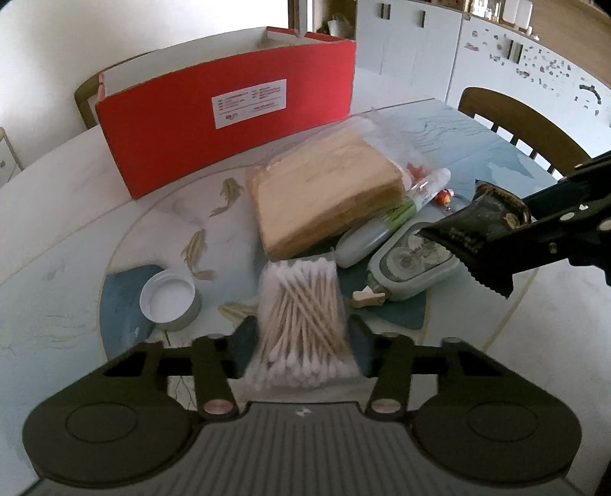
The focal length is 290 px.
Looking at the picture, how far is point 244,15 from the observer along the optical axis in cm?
85.4

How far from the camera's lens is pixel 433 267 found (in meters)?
0.179

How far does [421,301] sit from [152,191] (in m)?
0.258

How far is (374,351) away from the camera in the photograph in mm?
101

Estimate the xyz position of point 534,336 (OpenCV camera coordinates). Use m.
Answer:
(0.174, 0.062, 0.156)

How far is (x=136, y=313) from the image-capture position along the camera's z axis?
0.565 feet

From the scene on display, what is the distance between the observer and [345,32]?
7.112 ft

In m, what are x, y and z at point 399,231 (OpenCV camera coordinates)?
(0.069, -0.016, 0.197)

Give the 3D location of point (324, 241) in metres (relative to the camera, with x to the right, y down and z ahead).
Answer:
(0.016, -0.008, 0.203)

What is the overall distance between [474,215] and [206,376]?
0.435ft

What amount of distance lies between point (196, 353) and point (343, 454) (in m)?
0.063

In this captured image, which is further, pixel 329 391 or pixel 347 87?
pixel 347 87

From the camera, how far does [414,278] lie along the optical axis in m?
0.174

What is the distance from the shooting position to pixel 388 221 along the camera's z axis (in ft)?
0.641

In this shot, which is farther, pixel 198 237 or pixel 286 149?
pixel 286 149

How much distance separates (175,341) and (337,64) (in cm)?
30.8

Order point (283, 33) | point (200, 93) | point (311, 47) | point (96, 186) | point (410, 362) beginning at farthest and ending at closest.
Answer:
point (283, 33) > point (96, 186) > point (311, 47) > point (200, 93) > point (410, 362)

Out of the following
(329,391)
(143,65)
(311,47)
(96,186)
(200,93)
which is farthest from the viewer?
(143,65)

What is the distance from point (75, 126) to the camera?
759mm

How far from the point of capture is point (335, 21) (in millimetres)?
2115

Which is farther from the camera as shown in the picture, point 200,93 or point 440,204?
point 440,204

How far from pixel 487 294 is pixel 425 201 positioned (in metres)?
0.088

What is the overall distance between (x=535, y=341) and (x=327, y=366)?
0.163 meters
